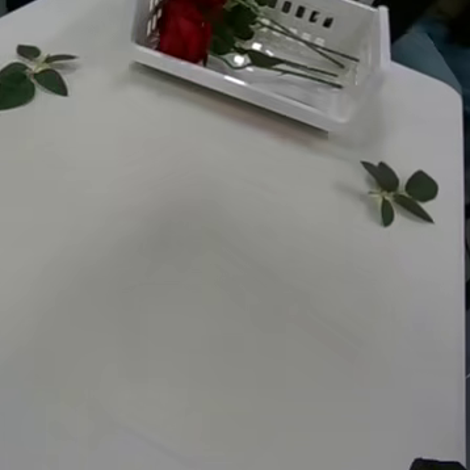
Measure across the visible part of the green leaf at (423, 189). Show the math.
Real span ≈ 4.2 cm
Endpoints: (410, 177), (433, 199)
Span in the image = √((433 − 410)² + (199 − 177)²) = 32 px
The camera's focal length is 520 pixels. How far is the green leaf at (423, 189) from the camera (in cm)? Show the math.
Depth = focal length × real span ÷ span in the image = 520 × 4.2 ÷ 32 = 68.2 cm
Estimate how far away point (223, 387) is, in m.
0.432
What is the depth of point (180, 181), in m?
0.606
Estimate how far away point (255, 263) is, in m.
0.541
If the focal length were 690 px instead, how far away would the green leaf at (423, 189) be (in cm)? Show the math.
Depth = focal length × real span ÷ span in the image = 690 × 4.2 ÷ 32 = 90.6 cm
